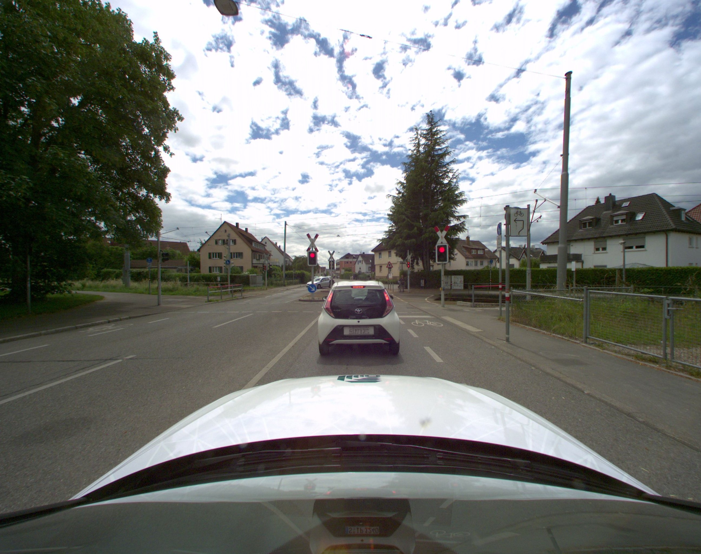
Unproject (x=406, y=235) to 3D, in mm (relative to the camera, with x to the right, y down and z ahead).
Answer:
(4892, -3816, 25327)

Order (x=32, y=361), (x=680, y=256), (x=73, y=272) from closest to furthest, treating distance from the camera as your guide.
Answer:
(x=32, y=361)
(x=73, y=272)
(x=680, y=256)

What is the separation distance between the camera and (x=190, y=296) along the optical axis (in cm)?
2023

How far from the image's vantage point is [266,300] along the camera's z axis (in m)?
18.0

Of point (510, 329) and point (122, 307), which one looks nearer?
point (510, 329)

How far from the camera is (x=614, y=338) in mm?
5638

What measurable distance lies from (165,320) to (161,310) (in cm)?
357

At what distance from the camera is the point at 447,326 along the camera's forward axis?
811 centimetres

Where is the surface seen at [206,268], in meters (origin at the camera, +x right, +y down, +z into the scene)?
(-30.47, -1.42, 53.65)

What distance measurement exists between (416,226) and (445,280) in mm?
6157

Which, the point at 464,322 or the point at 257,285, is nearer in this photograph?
the point at 464,322

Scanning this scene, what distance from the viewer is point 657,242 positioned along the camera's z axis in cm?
2687

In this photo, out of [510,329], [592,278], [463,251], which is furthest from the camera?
[463,251]

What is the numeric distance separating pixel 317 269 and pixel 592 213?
192 ft

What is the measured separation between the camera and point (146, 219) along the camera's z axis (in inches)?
678

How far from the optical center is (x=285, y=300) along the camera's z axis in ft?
59.1

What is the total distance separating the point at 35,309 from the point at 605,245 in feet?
155

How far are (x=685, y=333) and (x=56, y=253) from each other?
79.7ft

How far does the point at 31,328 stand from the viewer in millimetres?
8116

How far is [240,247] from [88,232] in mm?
46718

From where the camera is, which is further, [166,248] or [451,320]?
[166,248]

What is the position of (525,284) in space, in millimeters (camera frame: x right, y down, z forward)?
(15494, 773, 23926)

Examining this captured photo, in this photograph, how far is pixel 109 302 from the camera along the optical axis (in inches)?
619
